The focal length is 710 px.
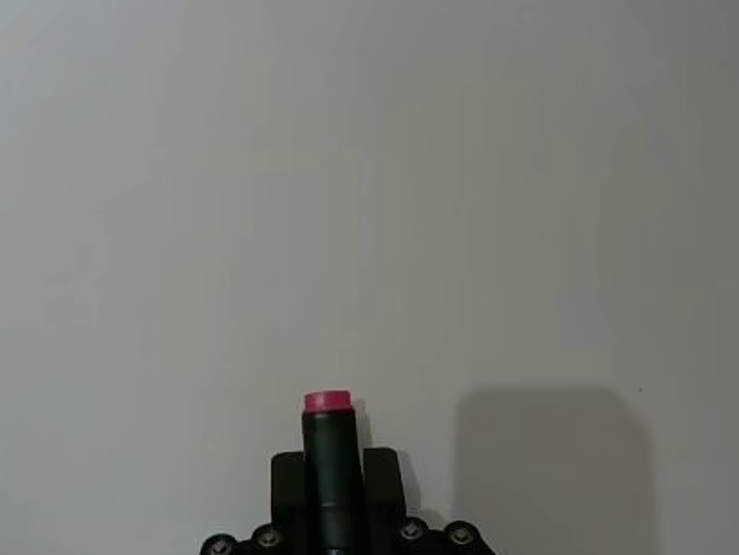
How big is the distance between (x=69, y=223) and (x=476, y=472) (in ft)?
0.481

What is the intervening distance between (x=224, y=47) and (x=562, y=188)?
0.124m

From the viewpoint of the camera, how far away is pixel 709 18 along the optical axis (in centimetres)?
25.9

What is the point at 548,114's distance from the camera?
0.243 meters

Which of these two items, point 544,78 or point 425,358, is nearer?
point 425,358

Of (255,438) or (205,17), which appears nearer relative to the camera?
(255,438)

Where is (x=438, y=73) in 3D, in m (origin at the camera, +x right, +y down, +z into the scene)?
(0.023, -0.070, 0.245)

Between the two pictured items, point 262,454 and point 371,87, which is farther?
point 371,87

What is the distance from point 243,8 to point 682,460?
20.5 cm

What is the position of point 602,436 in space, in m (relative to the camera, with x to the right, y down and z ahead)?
(0.068, 0.047, 0.216)

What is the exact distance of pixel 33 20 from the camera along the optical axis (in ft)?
0.797

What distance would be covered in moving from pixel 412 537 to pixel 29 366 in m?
0.129

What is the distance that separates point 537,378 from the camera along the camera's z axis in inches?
8.59

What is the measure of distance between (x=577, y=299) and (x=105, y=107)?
0.166 meters

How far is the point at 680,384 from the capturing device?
0.728 ft

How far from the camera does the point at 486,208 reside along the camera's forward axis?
23.2 cm

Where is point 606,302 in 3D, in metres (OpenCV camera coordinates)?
(0.073, 0.008, 0.227)

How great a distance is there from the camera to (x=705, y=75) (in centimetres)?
25.3

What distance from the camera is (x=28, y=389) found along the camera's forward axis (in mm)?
204

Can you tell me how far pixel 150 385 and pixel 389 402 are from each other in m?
0.071

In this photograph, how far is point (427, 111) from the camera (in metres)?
0.240
